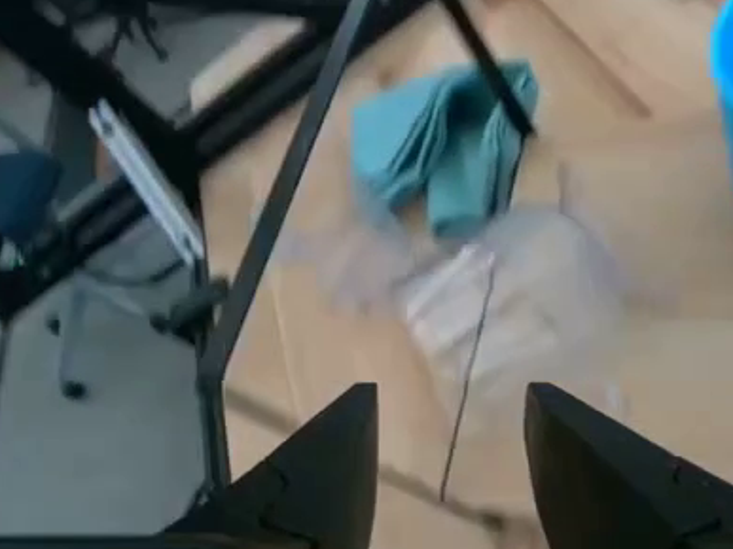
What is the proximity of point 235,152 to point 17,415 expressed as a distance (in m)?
2.155

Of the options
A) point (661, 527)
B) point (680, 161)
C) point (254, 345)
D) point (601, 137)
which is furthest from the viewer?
point (254, 345)

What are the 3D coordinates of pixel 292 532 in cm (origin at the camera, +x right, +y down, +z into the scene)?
(-0.7, 2.4, 5.7)

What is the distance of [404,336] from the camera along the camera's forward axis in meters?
0.374

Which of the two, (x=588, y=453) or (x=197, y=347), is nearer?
(x=588, y=453)

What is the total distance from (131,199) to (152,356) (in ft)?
4.909

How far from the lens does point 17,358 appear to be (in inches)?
99.73

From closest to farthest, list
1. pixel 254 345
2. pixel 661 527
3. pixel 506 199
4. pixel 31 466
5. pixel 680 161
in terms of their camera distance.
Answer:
pixel 661 527 < pixel 680 161 < pixel 506 199 < pixel 254 345 < pixel 31 466

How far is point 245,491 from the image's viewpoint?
0.067m

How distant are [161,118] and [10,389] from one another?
227.7 centimetres

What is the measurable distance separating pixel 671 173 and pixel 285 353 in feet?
0.872

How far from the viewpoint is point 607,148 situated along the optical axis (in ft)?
0.997

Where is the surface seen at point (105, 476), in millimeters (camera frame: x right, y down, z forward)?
(-771, 598, 1843)

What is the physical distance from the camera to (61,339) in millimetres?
2303

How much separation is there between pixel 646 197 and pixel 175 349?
1853mm

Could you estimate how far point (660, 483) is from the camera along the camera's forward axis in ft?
0.220

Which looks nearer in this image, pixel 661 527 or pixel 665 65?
pixel 661 527

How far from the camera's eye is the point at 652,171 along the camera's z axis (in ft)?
0.928

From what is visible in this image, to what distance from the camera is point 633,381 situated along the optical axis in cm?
23.9

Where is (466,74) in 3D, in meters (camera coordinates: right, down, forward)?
(0.059, -0.116, 0.359)

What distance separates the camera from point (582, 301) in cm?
26.9

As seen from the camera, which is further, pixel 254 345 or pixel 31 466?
pixel 31 466

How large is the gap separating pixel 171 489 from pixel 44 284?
115.1 cm
